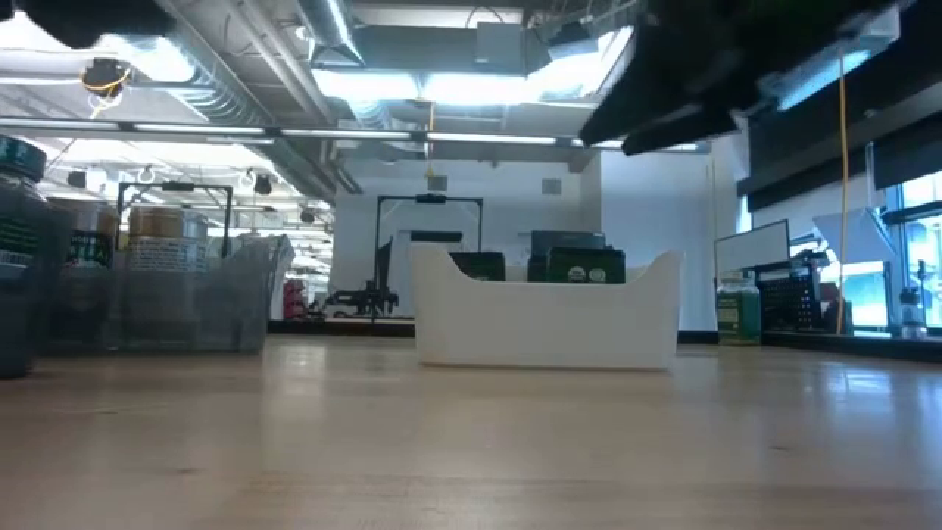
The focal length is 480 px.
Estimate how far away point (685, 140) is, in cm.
34.0
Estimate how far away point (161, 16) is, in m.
0.266
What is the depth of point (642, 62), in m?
0.267
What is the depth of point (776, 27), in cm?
24.9
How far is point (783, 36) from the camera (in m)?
0.250
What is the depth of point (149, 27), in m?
0.265
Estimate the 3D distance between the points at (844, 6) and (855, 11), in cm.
0.6
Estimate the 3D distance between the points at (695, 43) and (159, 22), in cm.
27.9
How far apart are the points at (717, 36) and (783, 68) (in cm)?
8.7
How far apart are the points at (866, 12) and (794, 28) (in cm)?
3.2
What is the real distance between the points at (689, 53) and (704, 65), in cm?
0.8
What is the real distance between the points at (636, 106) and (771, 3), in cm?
7.9
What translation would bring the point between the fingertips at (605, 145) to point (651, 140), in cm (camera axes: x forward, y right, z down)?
1.3, 3.7, -0.7
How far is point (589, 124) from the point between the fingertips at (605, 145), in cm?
4.1
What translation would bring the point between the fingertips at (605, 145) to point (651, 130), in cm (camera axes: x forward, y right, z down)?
1.3, 3.7, -1.4
